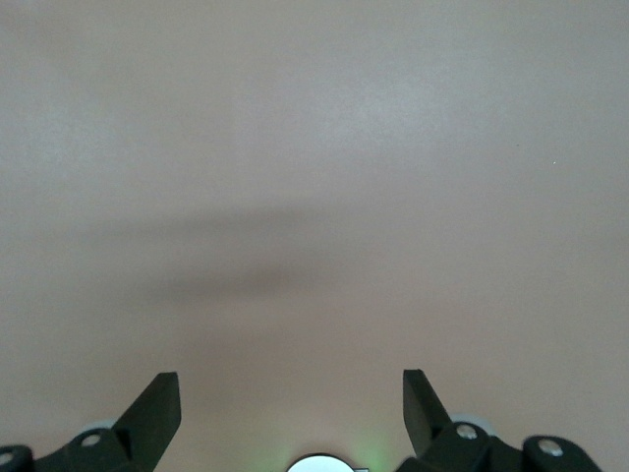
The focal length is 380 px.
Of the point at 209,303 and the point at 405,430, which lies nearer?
the point at 209,303

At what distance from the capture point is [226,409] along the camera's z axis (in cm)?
70.7

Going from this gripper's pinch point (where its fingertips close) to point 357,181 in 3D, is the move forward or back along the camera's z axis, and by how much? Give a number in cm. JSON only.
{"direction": "forward", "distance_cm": 44.8}

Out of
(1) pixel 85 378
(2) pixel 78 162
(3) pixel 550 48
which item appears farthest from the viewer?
(1) pixel 85 378

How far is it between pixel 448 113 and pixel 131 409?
1.935 feet

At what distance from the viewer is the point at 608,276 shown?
635 millimetres

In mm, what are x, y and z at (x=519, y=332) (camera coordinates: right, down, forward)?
(354, 167, 661)

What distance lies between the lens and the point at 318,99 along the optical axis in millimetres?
587

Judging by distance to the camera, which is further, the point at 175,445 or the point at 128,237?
the point at 175,445

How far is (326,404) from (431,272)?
0.310 m

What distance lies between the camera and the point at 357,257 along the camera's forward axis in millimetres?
639

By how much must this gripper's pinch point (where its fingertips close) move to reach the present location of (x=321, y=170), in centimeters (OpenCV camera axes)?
(1.9, -16.7, 44.6)

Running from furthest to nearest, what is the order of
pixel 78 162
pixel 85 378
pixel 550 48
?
pixel 85 378, pixel 78 162, pixel 550 48

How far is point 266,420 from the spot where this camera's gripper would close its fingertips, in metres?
0.620

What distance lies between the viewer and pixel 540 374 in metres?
0.677

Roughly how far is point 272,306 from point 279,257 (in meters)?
0.090

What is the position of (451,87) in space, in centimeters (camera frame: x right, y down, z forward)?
(20.6, -23.0, 57.8)

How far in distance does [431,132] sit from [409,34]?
0.482 feet

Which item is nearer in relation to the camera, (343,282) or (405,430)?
(343,282)

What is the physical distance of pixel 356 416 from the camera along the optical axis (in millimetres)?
704

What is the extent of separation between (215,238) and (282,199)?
0.431 ft

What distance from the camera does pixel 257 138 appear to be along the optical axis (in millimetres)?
601

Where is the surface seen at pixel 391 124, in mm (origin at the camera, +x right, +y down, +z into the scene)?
(116, -176, 592)

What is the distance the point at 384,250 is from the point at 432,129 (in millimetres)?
206

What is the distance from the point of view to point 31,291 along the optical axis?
2.181 feet

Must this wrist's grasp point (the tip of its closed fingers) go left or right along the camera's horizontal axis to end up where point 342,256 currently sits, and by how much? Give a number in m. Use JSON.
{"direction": "right", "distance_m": 0.053}

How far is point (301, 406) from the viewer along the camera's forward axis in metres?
0.702
